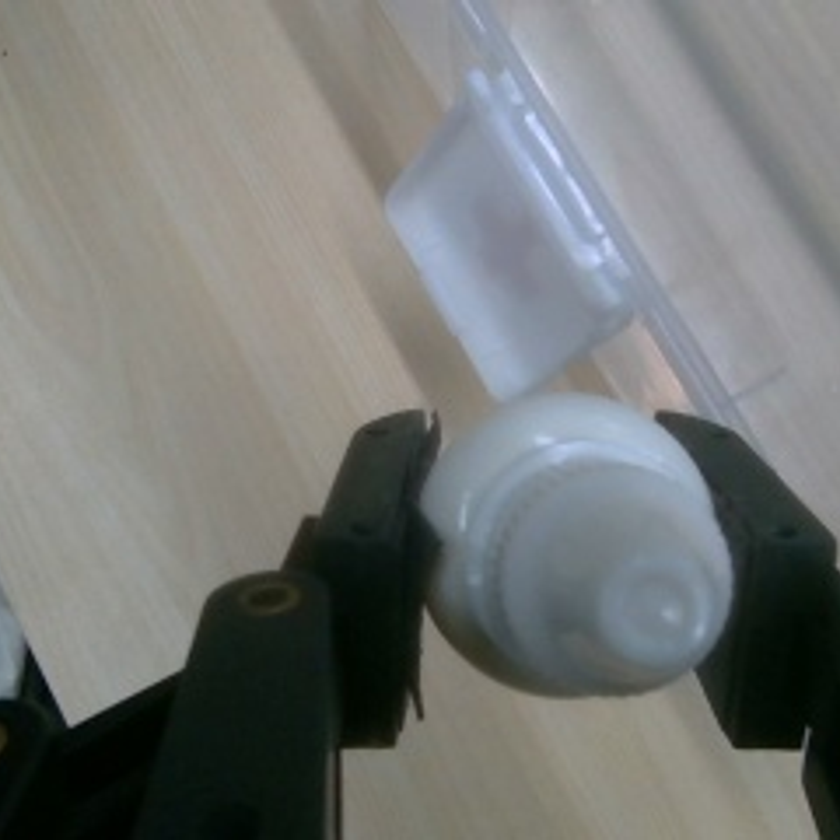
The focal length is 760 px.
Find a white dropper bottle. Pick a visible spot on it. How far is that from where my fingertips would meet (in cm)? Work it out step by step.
Where the fingertips would meet: pixel (527, 478), depth ≈ 11.2 cm
White dropper bottle: pixel (579, 586), depth ≈ 6.9 cm
Forward = object depth - fingertip depth = 6.9 - 11.2 = -4.3 cm
Right of the fingertips ≈ 0.1 cm
Down from the fingertips ≈ 0.7 cm
Straight-line distance = √(forward² + right² + down²) = √((-4.3)² + 0.1² + 0.7²) = 4.4 cm
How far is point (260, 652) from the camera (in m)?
0.062
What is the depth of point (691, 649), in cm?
6.8
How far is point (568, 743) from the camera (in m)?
0.253
